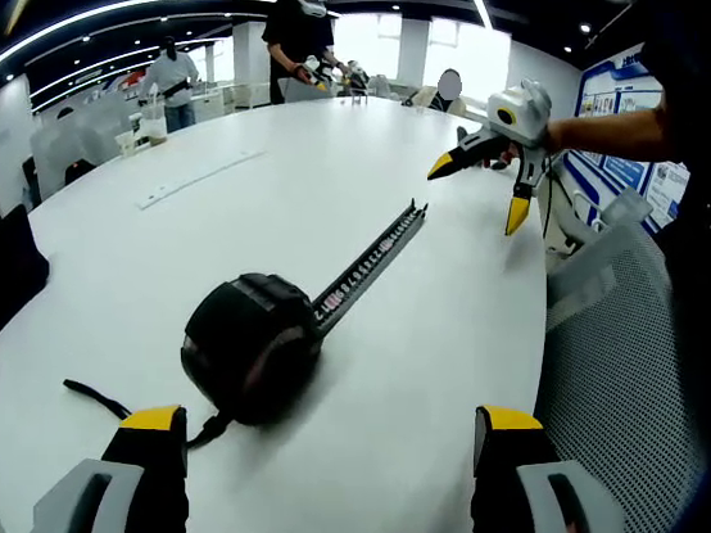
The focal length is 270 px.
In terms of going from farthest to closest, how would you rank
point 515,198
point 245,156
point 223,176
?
point 245,156 → point 223,176 → point 515,198

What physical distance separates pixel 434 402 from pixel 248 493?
0.153 metres

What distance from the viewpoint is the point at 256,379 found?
0.412ft

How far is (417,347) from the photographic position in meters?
0.224

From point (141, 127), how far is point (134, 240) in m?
0.667

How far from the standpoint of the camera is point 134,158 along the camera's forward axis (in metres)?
0.608

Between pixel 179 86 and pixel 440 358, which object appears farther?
pixel 179 86

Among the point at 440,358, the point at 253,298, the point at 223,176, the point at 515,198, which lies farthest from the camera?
the point at 223,176

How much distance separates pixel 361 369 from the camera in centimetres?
20.3

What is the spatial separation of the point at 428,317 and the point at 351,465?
0.150 m

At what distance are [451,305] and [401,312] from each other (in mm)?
57

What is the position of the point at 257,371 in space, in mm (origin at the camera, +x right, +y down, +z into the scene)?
(-49, 53, 124)

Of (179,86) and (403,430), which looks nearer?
(403,430)

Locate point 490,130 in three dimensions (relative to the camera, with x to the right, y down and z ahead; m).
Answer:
(0.192, -0.194, 0.316)

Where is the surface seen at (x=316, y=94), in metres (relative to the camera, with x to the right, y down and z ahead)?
(-0.217, -1.044, 1.396)

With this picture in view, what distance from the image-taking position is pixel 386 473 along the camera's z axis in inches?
5.66

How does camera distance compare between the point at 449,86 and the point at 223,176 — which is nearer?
the point at 223,176

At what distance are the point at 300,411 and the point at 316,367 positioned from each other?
38mm

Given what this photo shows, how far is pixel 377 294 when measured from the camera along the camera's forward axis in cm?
26.5

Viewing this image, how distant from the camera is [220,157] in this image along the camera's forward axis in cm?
54.9

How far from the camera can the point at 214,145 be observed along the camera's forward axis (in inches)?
24.66

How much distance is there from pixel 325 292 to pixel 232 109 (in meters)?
6.024

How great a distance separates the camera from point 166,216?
34.5 cm
